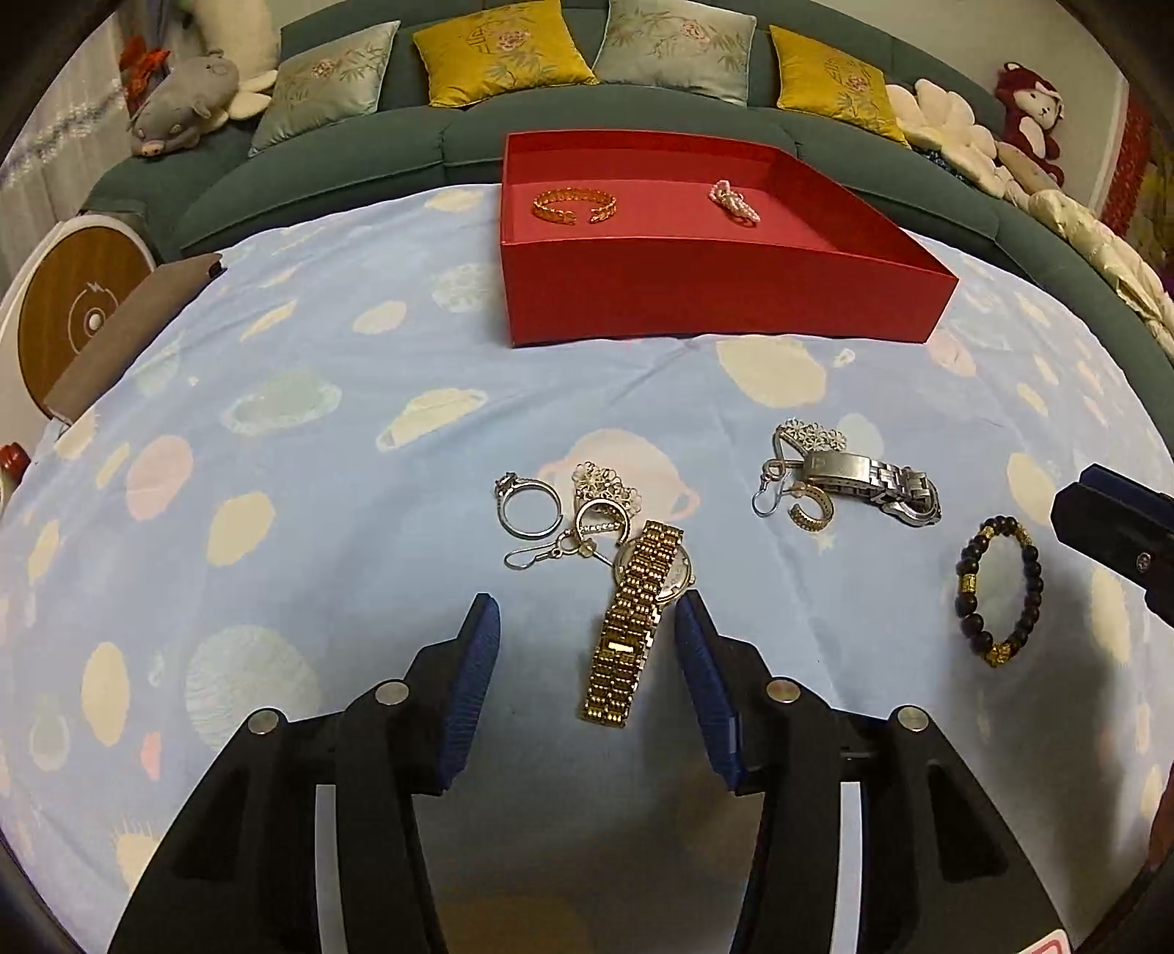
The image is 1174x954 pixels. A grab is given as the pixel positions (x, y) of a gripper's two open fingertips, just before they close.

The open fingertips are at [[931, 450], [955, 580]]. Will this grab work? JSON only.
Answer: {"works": false, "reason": "slips"}

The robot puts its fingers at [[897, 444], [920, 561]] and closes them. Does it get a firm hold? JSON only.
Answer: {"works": true}

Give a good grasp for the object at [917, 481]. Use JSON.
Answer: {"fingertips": [[869, 451], [887, 536]]}

